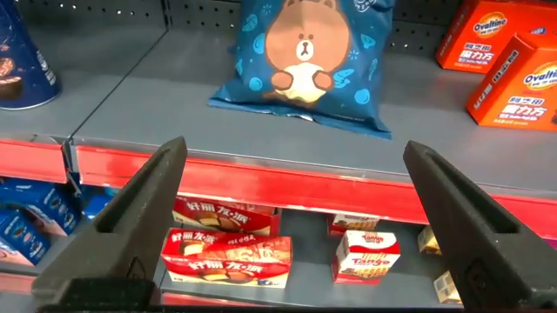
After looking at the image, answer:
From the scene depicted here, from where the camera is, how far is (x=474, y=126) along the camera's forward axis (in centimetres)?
35.7

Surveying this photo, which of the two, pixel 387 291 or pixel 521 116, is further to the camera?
pixel 387 291

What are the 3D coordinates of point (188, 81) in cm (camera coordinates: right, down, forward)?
(-11.7, -9.9, 37.6)

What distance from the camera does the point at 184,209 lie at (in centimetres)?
58.3

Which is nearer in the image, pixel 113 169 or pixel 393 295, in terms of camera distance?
pixel 113 169

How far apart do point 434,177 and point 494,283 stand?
3.7 cm

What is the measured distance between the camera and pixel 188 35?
47.3cm

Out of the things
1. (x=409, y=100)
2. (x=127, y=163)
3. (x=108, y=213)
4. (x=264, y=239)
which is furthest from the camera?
(x=264, y=239)

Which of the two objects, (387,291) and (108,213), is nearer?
(108,213)

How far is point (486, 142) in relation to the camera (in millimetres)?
335

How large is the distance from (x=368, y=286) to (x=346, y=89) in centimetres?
42.7

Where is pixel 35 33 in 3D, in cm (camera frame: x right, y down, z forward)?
(-37.3, -19.0, 43.8)

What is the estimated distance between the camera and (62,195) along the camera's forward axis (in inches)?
22.47

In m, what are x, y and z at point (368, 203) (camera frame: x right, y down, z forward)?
(0.092, 0.048, 0.291)

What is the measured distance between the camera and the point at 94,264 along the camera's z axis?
0.214 ft

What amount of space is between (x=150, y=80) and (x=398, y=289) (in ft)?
1.911

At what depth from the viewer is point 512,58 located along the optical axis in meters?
0.319

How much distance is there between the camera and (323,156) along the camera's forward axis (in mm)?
293

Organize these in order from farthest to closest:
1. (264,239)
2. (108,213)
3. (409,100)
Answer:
(264,239)
(409,100)
(108,213)

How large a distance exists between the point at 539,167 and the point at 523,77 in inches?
3.94

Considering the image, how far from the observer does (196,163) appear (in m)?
0.283

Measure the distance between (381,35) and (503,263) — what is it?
33.0 cm

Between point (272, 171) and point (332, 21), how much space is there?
0.169 metres
